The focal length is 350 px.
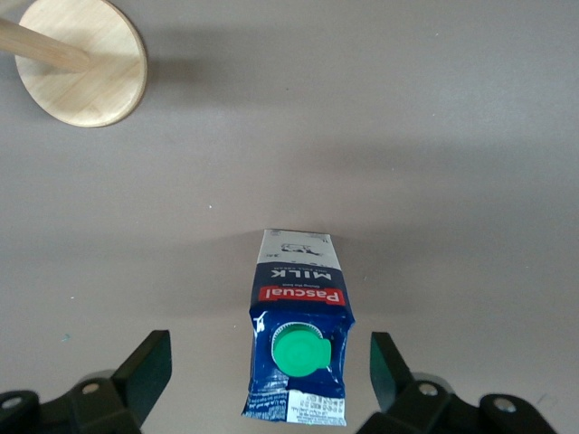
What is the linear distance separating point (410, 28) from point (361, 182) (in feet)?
0.53

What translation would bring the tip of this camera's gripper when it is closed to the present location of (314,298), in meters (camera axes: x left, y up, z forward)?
(-0.025, 0.010, 0.072)

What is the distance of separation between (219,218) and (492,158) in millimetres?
311

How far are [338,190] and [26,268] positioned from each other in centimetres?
37.7

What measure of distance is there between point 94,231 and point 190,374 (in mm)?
216

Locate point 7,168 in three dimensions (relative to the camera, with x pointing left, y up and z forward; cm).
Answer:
(31.1, 5.7, 38.0)

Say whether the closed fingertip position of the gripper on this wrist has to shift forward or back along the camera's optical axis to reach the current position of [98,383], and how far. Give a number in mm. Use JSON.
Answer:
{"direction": "back", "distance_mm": 58}

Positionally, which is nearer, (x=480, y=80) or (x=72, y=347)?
(x=480, y=80)

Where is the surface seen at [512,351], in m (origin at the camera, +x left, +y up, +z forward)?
(-0.284, -0.168, 0.448)

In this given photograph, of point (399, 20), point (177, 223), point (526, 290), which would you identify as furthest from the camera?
point (526, 290)

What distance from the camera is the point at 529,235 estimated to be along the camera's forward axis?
1.340 feet

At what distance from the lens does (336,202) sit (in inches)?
15.57

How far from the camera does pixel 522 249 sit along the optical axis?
41.3 centimetres

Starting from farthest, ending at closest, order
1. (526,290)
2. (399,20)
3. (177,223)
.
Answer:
(526,290) → (177,223) → (399,20)

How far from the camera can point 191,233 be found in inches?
15.83

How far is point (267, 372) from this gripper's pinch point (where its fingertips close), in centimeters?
6.8

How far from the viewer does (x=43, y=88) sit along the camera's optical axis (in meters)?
0.35

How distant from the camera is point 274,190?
39.1 centimetres

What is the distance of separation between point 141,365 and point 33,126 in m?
0.37

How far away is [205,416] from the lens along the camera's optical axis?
0.47m

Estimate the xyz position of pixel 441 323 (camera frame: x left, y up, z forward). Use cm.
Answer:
(-18.7, -12.8, 43.6)

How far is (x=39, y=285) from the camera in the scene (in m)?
0.42

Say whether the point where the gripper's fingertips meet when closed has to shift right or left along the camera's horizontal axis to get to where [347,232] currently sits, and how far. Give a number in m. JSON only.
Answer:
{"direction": "right", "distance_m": 0.074}

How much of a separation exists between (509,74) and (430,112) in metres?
0.09

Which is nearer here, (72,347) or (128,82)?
(128,82)

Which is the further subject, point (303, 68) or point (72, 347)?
point (72, 347)

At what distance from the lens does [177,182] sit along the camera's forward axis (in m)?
0.39
